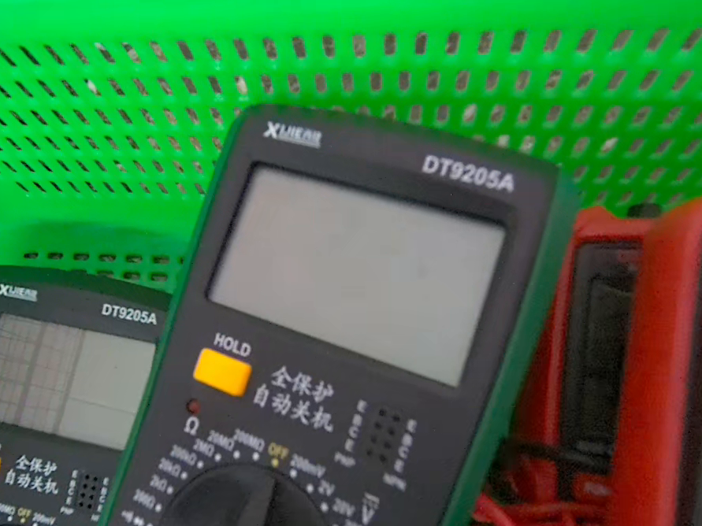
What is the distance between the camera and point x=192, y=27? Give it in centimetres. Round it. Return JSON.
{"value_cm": 13}

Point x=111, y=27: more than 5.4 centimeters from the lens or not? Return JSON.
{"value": true}

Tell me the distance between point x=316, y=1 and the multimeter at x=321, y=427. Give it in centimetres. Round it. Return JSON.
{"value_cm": 9}

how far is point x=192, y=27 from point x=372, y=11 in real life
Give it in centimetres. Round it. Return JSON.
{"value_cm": 4}

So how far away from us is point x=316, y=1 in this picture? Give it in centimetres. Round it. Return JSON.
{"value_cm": 12}

